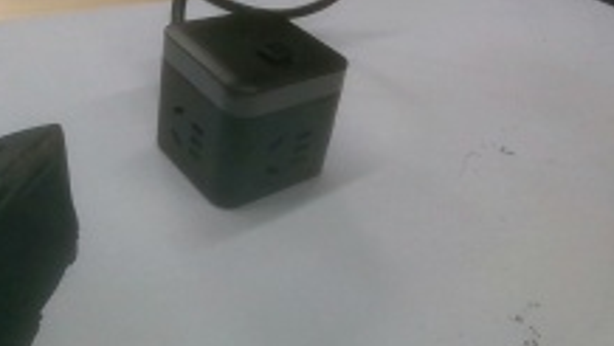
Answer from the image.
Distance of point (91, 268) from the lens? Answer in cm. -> About 21.2 centimetres.
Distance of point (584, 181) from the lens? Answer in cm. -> Looks like 31.6 centimetres.
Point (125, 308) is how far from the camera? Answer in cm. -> 20.2 centimetres, roughly.
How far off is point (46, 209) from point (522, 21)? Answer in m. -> I'd say 0.480 metres.
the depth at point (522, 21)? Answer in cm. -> 49.1 centimetres from the camera.
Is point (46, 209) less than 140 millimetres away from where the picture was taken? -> yes
